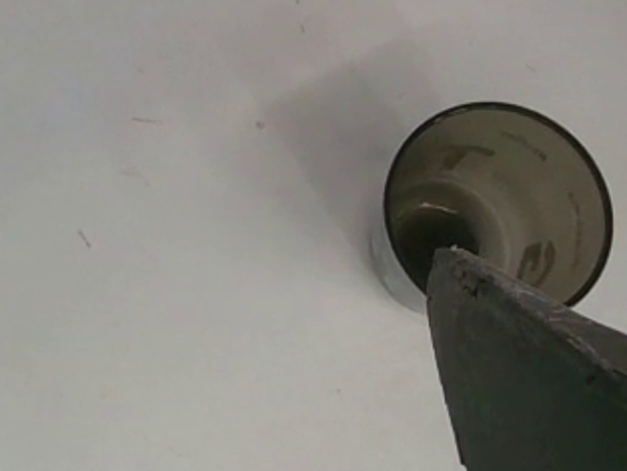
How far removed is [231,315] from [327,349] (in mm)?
48

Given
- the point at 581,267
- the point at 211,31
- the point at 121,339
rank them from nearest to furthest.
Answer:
the point at 581,267, the point at 121,339, the point at 211,31

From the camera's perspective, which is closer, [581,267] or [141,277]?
[581,267]

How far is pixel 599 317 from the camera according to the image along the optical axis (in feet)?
1.453

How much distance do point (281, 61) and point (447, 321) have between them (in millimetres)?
318

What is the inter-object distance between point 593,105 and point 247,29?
0.182m

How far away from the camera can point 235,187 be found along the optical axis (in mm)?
426

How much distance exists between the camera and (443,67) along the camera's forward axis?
455 millimetres

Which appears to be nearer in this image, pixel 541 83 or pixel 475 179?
pixel 475 179

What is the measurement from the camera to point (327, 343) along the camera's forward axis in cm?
41.9

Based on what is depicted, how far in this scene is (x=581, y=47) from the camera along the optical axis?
0.469 m

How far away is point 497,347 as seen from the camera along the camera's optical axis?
0.122 meters

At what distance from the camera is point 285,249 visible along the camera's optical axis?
0.425 m

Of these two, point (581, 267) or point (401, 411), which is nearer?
point (581, 267)

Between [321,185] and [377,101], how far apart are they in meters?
0.054

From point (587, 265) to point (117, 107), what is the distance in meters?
0.229

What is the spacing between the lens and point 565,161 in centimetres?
36.0

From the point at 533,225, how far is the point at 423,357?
82 millimetres

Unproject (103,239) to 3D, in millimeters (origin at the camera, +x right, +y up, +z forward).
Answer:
(-103, -2, 411)

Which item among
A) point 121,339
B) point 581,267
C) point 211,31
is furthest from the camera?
point 211,31

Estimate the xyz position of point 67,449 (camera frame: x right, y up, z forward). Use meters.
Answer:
(-0.114, -0.099, 0.392)

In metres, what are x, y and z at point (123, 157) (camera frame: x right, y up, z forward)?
(-0.096, 0.039, 0.420)

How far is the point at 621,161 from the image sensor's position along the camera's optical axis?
460 mm
